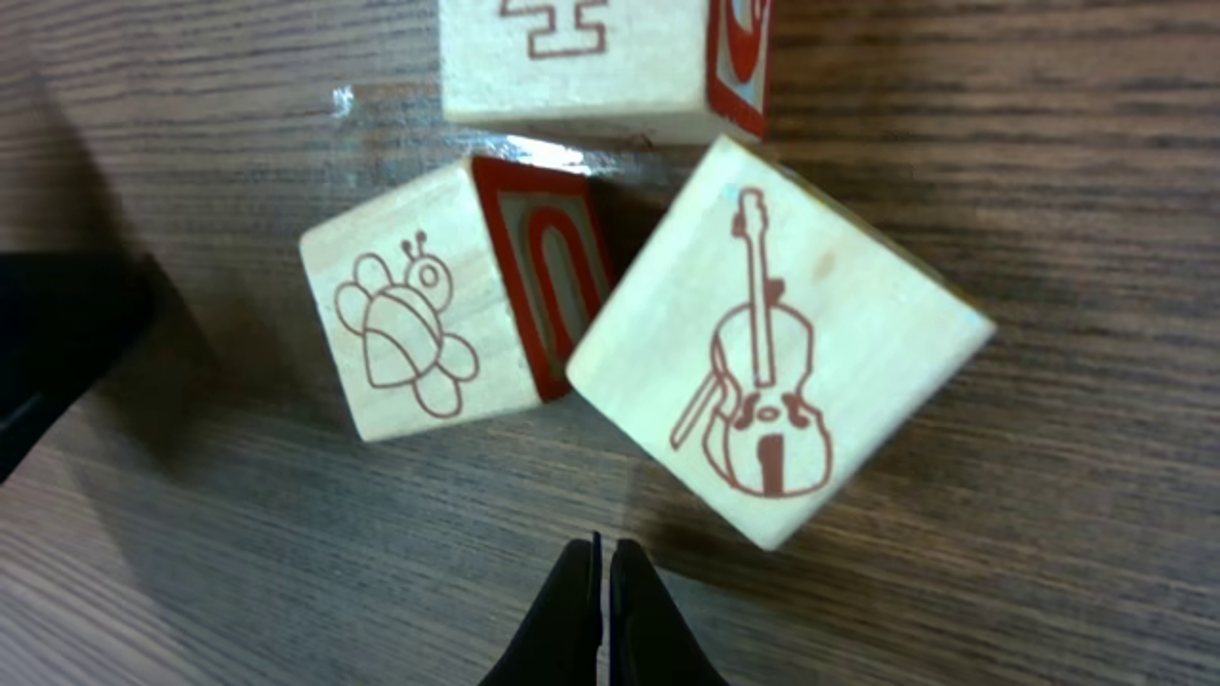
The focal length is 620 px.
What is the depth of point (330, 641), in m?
0.145
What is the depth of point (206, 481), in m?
0.154
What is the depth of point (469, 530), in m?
0.119
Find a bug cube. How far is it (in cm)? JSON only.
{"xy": [460, 275], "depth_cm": 7.1}
